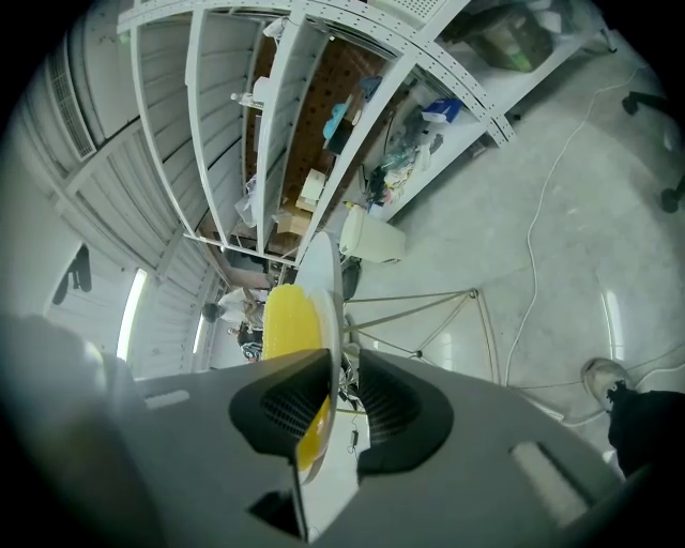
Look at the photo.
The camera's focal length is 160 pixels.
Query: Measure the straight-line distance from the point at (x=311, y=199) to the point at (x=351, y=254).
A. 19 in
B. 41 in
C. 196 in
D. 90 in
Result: A. 19 in
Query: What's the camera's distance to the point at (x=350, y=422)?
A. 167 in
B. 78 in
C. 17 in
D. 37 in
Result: D. 37 in
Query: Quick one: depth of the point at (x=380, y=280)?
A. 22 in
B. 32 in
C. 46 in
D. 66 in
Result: C. 46 in
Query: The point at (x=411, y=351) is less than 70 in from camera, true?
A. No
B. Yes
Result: B. Yes
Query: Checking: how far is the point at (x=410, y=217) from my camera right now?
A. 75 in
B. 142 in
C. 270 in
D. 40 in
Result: D. 40 in
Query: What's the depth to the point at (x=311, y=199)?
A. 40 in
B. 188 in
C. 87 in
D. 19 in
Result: A. 40 in
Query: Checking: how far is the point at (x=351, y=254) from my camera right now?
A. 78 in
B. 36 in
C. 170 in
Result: B. 36 in
